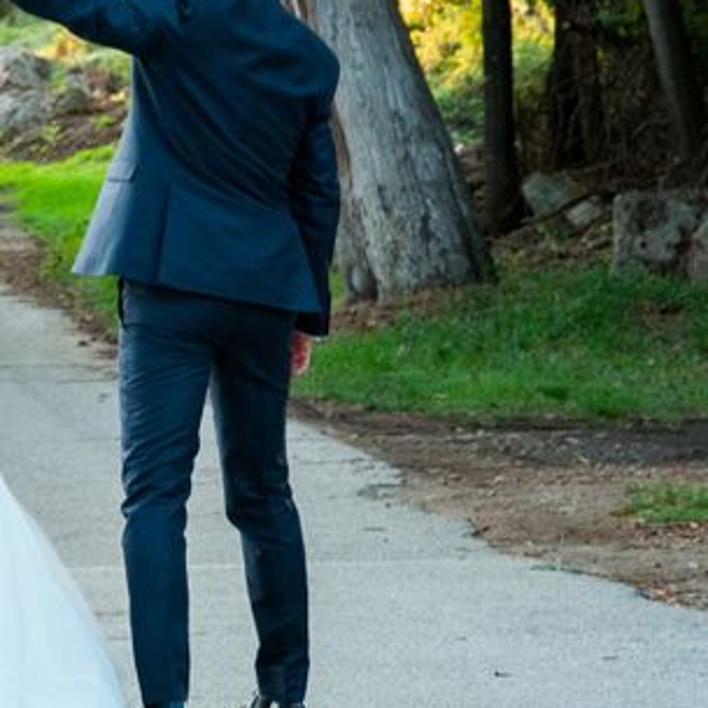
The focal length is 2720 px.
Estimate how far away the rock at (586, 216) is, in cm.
2173.4
